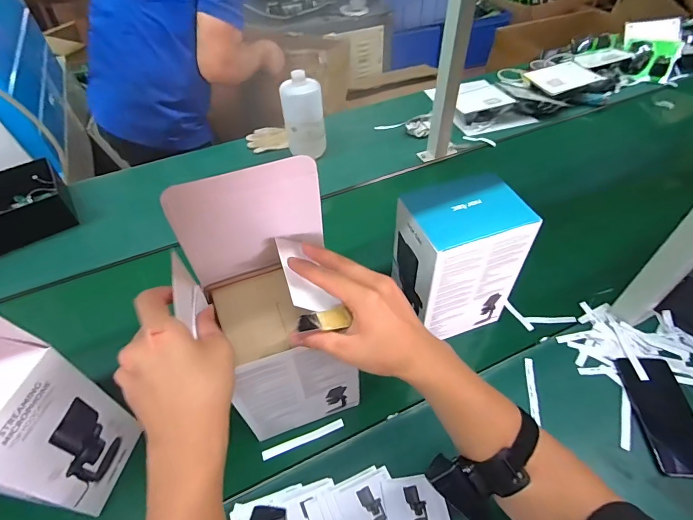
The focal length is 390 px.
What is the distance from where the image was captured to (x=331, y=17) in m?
1.876

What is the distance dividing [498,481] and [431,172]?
0.827m

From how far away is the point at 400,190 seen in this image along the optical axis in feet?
3.512

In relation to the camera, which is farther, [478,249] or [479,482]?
[478,249]

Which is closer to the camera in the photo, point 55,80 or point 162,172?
point 162,172

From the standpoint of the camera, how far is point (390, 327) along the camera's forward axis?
1.180 ft

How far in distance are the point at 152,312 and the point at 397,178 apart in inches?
33.38

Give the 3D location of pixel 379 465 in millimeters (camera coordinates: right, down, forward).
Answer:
(43, 272, 514)

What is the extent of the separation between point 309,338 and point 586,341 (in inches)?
19.75

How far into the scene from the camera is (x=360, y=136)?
3.477 feet

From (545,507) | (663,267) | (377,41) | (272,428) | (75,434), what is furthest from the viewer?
(377,41)

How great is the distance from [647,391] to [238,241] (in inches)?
24.01

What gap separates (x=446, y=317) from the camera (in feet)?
1.915

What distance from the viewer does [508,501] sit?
392mm

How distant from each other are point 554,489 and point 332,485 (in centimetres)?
25.7

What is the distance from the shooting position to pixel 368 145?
1062 mm

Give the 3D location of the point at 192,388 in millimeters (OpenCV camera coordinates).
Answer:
(-121, 101, 305)

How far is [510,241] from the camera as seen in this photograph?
0.507 m

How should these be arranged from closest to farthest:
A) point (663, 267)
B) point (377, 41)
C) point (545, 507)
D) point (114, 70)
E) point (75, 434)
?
point (545, 507)
point (75, 434)
point (663, 267)
point (114, 70)
point (377, 41)

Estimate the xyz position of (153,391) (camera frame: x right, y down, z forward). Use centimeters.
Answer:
(-14.8, 10.1, 29.8)

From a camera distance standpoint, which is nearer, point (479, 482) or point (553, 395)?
point (479, 482)

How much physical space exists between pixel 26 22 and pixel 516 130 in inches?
70.63

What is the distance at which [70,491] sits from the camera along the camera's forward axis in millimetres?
448
